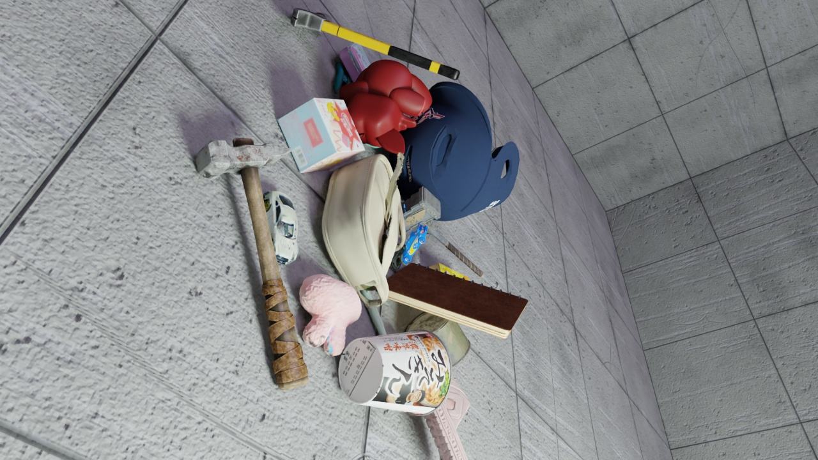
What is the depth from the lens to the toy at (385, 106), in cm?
104.0
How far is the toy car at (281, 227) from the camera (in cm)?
79.6
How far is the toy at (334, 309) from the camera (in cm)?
79.6
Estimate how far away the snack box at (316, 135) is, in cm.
93.1
